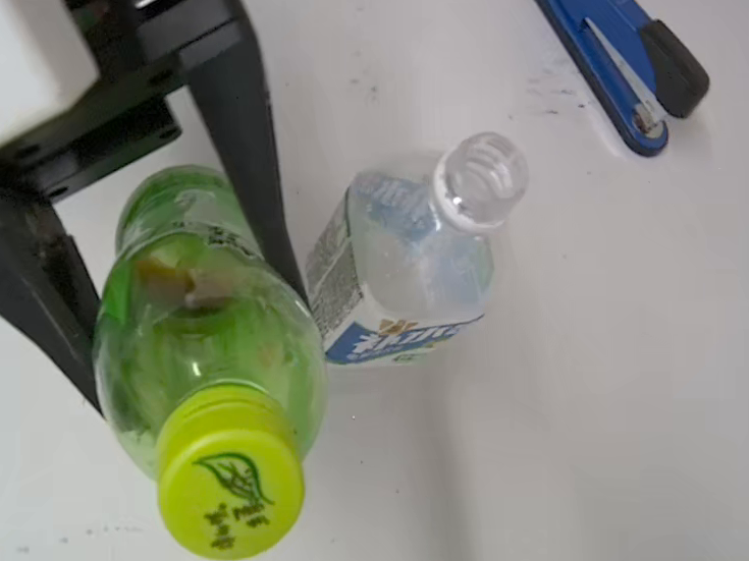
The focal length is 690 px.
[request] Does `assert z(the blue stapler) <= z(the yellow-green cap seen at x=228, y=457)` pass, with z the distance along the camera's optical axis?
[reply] no
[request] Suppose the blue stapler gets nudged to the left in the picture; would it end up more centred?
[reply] yes
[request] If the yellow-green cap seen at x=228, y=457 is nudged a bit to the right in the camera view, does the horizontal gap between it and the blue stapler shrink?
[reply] yes
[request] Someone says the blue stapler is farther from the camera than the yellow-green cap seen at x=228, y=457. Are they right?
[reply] yes
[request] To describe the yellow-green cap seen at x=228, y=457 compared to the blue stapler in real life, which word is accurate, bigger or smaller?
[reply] smaller
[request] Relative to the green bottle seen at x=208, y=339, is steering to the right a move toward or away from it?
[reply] away from
